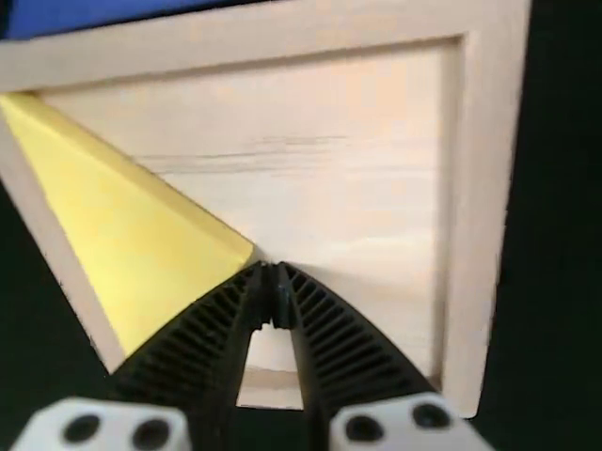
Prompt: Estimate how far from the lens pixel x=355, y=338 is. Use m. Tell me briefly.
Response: From the viewpoint of this photo, pixel x=355, y=338 is 0.096 m away.

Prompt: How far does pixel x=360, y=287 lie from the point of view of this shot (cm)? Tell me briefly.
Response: The camera is separated from pixel x=360, y=287 by 13.4 cm.

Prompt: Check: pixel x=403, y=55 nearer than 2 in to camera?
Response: Nope

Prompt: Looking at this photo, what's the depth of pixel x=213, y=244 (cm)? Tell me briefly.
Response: Pixel x=213, y=244 has a depth from the camera of 12.6 cm.

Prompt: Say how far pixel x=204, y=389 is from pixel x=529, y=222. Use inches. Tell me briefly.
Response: The direct distance between pixel x=204, y=389 and pixel x=529, y=222 works out to 3.7 in.

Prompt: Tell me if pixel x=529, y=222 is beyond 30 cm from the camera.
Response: Nope

